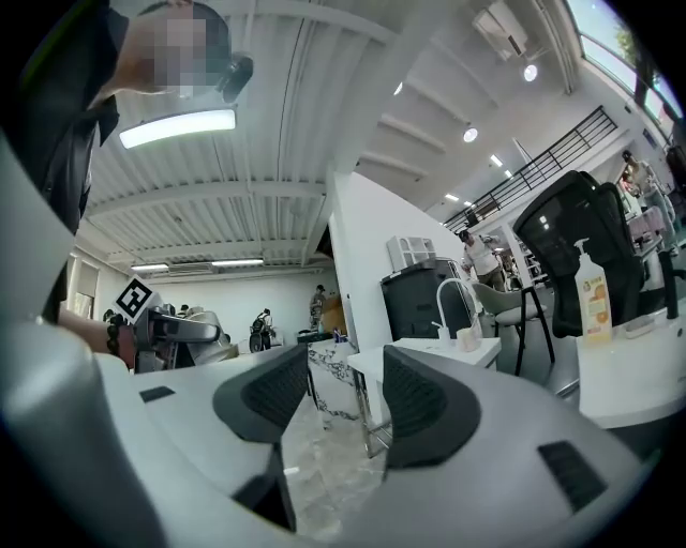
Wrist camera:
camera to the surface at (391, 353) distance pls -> 79 mm
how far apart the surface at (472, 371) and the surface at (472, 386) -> 10 mm
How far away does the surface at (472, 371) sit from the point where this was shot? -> 51 mm
